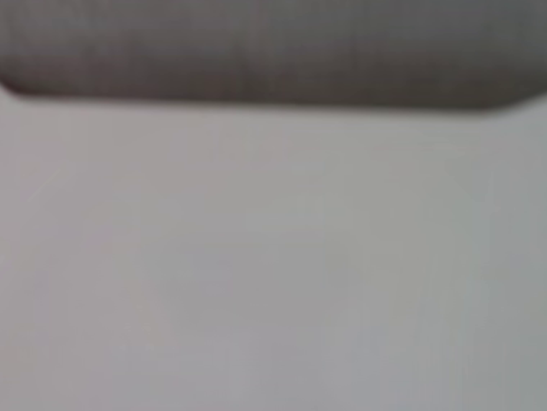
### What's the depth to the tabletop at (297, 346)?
44.1 cm

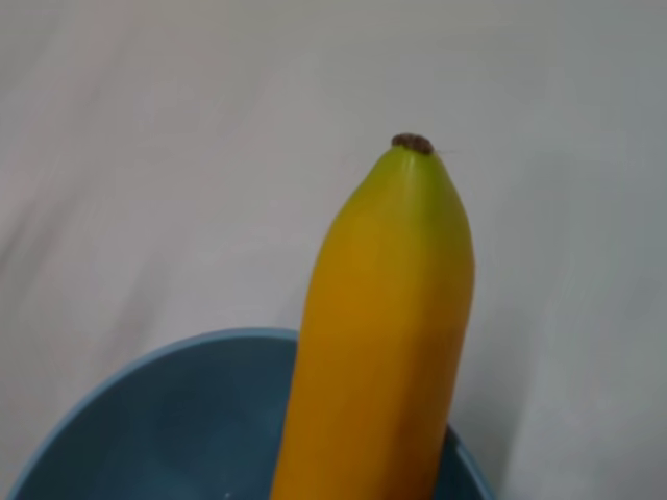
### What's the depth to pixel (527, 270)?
24.7 cm

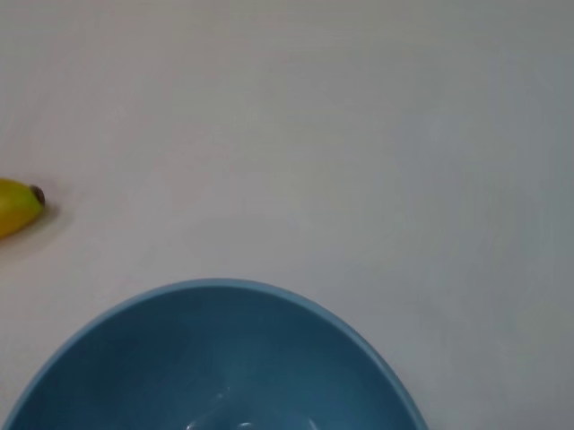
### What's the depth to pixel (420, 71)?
30.3 cm

